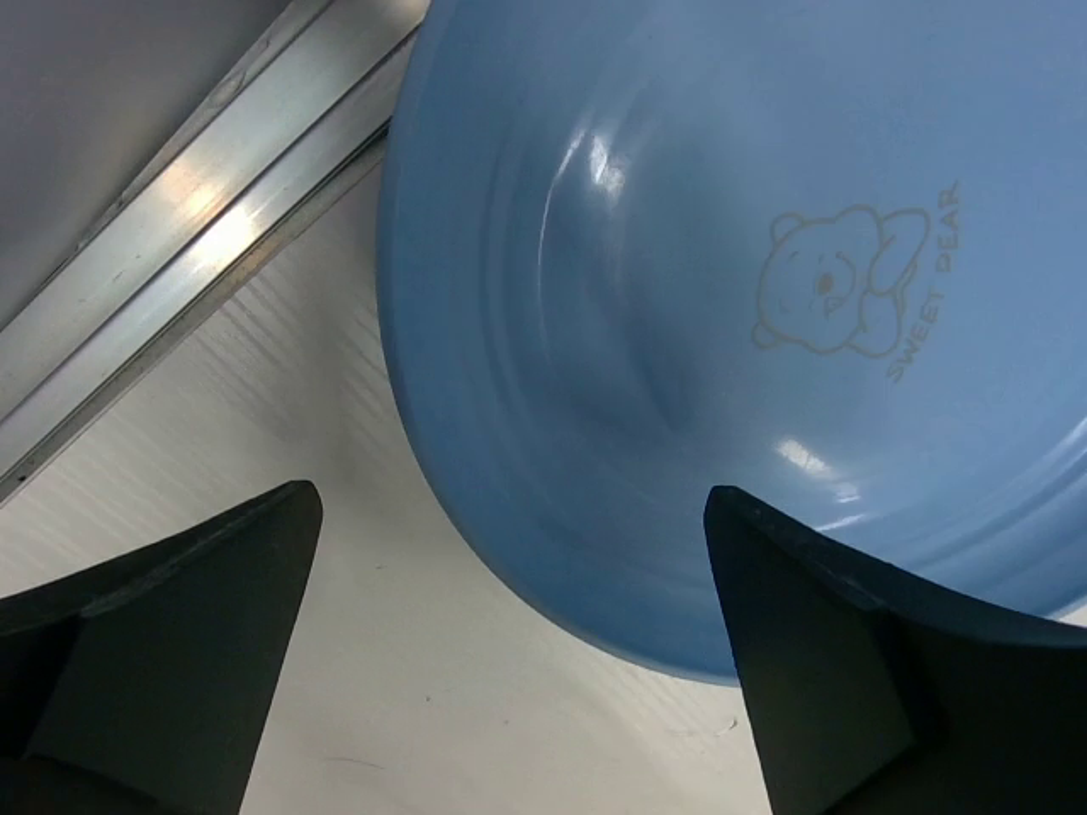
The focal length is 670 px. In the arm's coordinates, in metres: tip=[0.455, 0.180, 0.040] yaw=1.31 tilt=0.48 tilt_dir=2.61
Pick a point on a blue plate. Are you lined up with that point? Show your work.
Blue plate: pixel (760, 247)
Where the gripper would land: (509, 482)
Offset right in the picture ≈ 0.058 m
Offset up in the picture ≈ 0.051 m
Picture right, in the arm's axes = (cos(yaw), sin(yaw)) = (cos(1.31), sin(1.31)) = (0.258, 0.966)
Picture up, in the arm's axes = (-sin(yaw), cos(yaw)) = (-0.966, 0.258)
Move = offset right · picture right + offset up · picture up = 0.058 · (0.258, 0.966) + 0.051 · (-0.966, 0.258) = (-0.034, 0.069) m
New position = tip + move = (0.455, 0.180) + (-0.034, 0.069) = (0.421, 0.249) m
Distance to move = √((-0.034)² + 0.069²) = 0.077 m
Lined up (within 0.02 m)? 0.077 ≥ 0.02, so no
